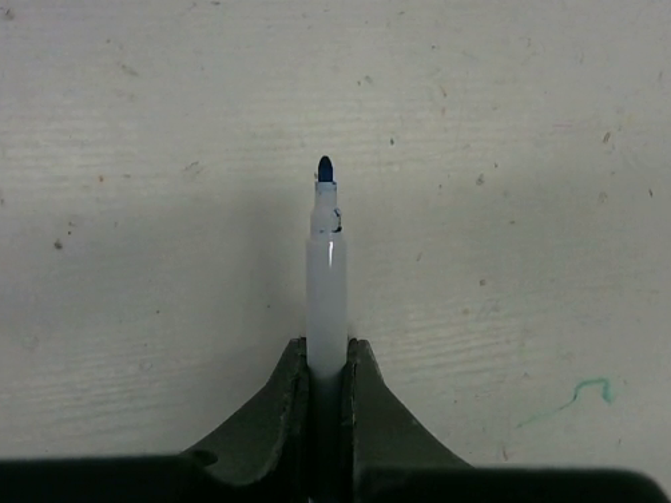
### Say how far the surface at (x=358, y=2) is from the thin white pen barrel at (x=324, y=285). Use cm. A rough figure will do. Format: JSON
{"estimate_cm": 8}

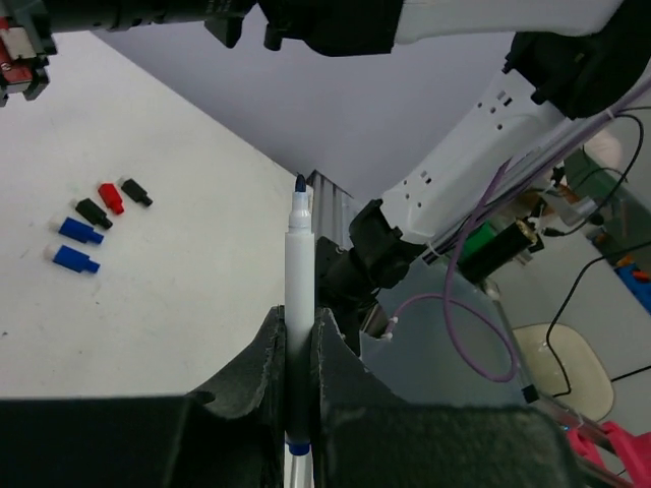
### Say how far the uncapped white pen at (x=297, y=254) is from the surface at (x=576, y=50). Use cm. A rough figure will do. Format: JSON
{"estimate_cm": 32}

